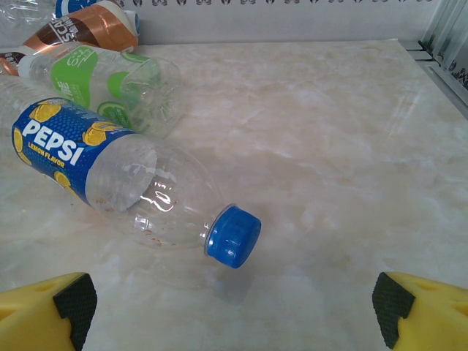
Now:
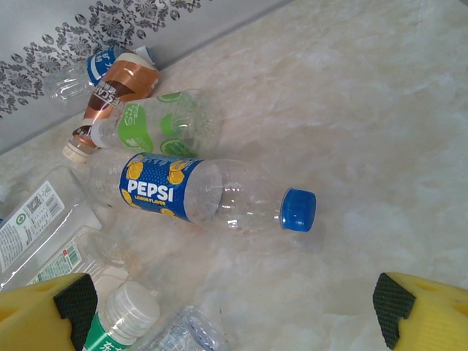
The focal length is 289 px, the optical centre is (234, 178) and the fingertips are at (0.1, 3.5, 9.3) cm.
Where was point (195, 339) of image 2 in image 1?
out of view
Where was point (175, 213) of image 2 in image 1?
[71, 183]
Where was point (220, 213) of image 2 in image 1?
[134, 206]
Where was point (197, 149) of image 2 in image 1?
[142, 131]
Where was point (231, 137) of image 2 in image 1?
[187, 134]
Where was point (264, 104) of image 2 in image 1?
[237, 116]
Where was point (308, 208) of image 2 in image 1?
[248, 237]
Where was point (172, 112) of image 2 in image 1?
[129, 72]
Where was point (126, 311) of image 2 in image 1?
out of view
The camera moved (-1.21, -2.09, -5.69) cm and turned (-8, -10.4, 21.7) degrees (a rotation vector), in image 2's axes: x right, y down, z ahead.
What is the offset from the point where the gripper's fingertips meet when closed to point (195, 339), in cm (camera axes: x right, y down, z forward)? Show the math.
Match in image 1: out of view, so can't triangulate
Estimated depth ≈ 21.1 cm
Right of the camera ≈ -2.9 cm
Down from the camera ≈ 11.9 cm
Offset = (right, down, depth) - fingertips = (-2.9, 11.9, 21.1) - (0.1, 3.5, 9.3) = (-3.0, 8.4, 11.8) cm
Between the fingers? no
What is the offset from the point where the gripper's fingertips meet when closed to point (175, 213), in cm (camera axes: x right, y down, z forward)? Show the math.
Match in image 1: (71, 183)
Lens distortion: small
Without the rotation = (71, 183) rotated by (8, 10.4, -21.7) degrees = (139, 190)
Disparity in x = 139 - 175 = -36 px
Pixels from centre = 139 - 234 = -95 px
Depth = (focal length × move right - pixels from centre × move ahead) / disparity = (289 × (-1.21) - (-95) × (-5.69)) / (-36) = (-349.69 - 540.55) / (-36) = -890.24 / (-36) = 24.7 cm
Right of the camera = (x - centre x) × depth / focal length = (175 - 234) × 24.7 / 289 = -5.0 cm
Down from the camera = (y - centre y) × depth / focal length = (213 - 178) × 24.7 / 289 = 3.0 cm
Offset = (right, down, depth) - fingertips = (-5.0, 3.0, 24.7) - (0.1, 3.5, 9.3) = (-5.1, -0.5, 15.4) cm
Between the fingers? no
